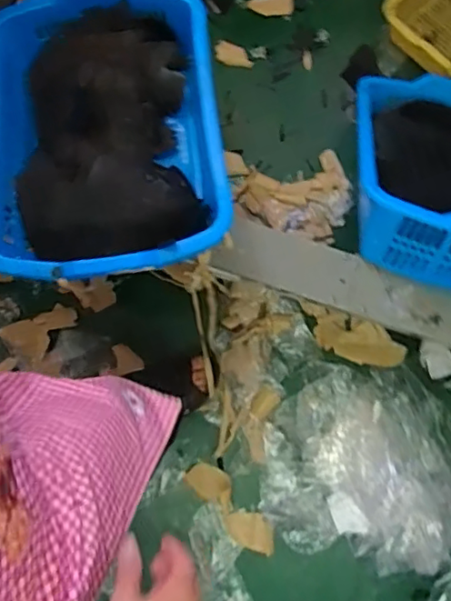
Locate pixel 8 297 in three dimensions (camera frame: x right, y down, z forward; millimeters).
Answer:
(-474, -21, 1297)

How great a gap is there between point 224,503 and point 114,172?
2.239 ft

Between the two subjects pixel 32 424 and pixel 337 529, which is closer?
pixel 32 424

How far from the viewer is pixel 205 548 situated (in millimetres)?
1239

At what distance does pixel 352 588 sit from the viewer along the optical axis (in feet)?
4.07

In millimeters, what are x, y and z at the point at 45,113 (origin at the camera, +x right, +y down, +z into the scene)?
(-326, -342, 989)

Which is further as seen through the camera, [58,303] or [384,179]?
[58,303]

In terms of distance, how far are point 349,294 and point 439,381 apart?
352mm

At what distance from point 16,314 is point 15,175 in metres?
0.42

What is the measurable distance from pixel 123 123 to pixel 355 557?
3.060 ft

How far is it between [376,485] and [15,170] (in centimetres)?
90.7

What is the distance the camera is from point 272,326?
4.164 ft

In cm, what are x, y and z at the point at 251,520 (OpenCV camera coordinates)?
(5.2, 40.0, 124.6)

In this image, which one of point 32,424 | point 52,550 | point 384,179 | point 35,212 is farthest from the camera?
point 384,179

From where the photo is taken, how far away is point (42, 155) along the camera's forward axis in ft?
3.20

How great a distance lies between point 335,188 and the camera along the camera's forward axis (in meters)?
1.27

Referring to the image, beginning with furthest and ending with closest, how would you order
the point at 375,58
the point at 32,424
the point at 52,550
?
the point at 375,58, the point at 32,424, the point at 52,550

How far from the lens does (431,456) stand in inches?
49.04

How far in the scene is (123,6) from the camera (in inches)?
37.52

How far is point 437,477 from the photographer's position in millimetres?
1243

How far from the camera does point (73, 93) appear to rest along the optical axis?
100.0cm

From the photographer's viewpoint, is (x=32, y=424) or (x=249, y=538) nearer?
(x=32, y=424)

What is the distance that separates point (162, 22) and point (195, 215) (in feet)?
1.20
